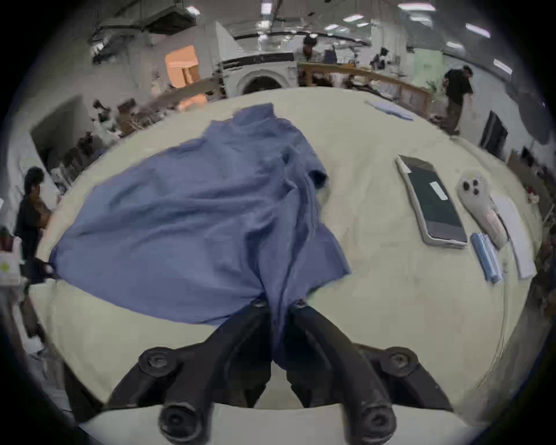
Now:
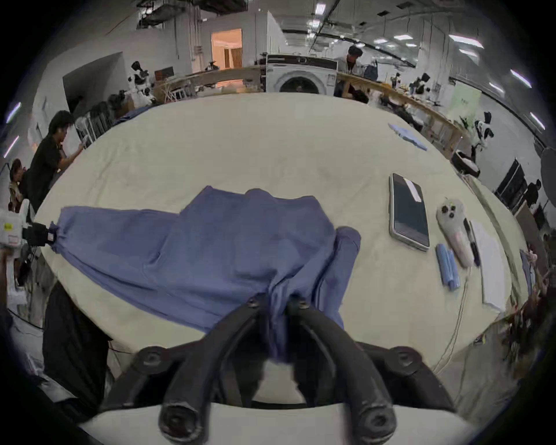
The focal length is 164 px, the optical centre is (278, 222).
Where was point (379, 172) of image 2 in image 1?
[381, 158]
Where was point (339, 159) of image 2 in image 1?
[329, 151]
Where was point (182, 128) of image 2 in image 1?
[139, 159]
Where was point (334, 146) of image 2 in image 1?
[318, 137]
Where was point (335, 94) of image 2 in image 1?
[300, 85]
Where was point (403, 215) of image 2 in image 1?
[429, 208]
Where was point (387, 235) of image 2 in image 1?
[420, 244]
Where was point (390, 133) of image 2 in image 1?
[372, 110]
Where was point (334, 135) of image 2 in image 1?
[313, 124]
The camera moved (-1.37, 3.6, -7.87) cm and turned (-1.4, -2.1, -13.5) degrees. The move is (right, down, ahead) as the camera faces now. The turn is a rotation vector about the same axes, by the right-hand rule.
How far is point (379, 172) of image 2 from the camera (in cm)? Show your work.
Same point in image 1: (381, 158)
Lens distortion: too large to triangulate
Depth ≈ 28.7 cm
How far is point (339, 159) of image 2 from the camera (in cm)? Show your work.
Same point in image 1: (329, 151)
Lens distortion: too large to triangulate
Depth ≈ 30.3 cm
